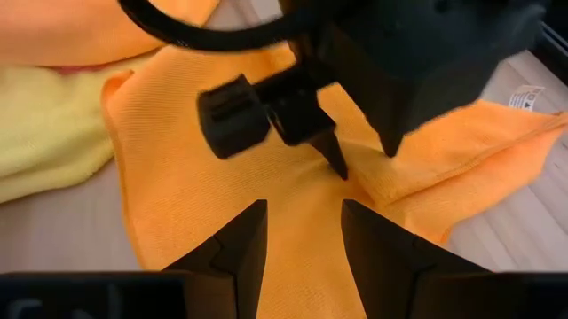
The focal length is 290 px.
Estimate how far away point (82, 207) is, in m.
0.20
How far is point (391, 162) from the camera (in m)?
0.23
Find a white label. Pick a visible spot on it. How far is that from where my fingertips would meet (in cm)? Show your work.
Where the fingertips would meet: at (310, 209), depth ≈ 10.9 cm
White label: at (528, 96), depth ≈ 29.9 cm
Forward = object depth - fingertip depth = 29.9 - 10.9 = 19.0 cm
Right of the fingertips ≈ 24.8 cm
Down from the fingertips ≈ -8.7 cm
Straight-line distance = √(forward² + right² + down²) = √(19.0² + 24.8² + (-8.7)²) = 32.4 cm
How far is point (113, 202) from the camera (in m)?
0.21
